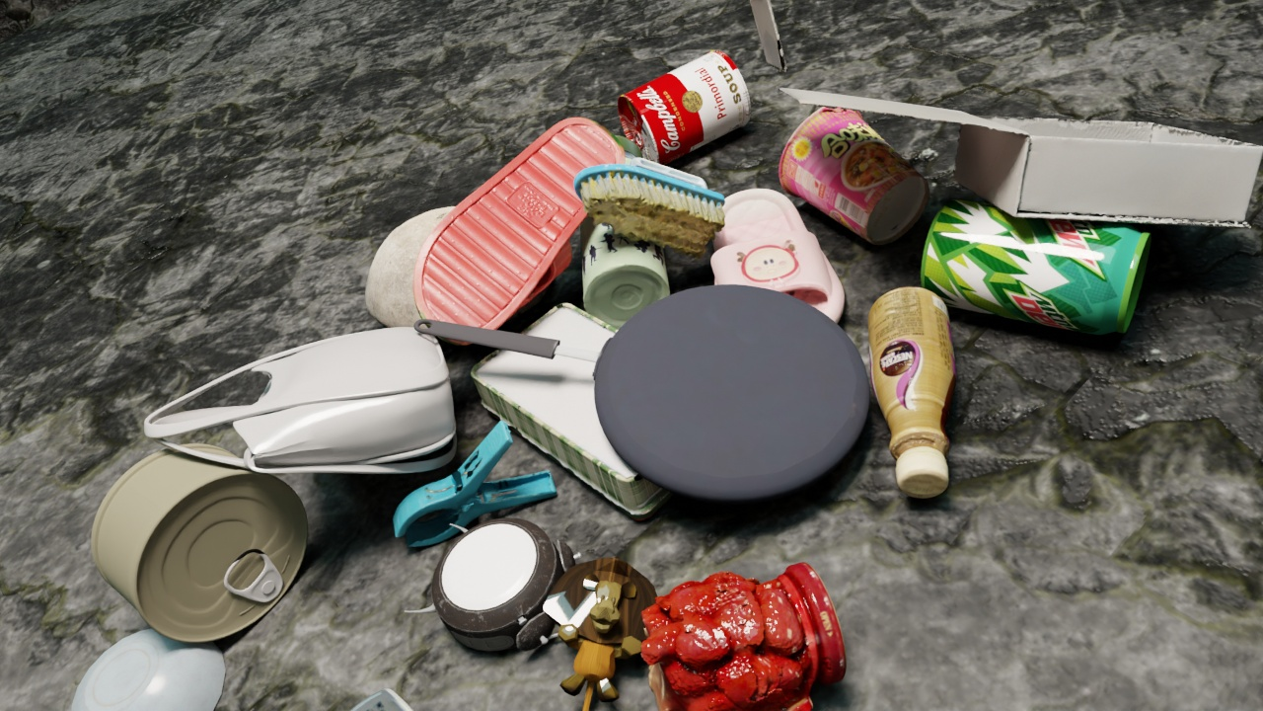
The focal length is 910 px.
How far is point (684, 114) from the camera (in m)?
0.928
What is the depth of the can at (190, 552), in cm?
66.3
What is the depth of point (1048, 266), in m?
0.641
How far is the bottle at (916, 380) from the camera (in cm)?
64.1
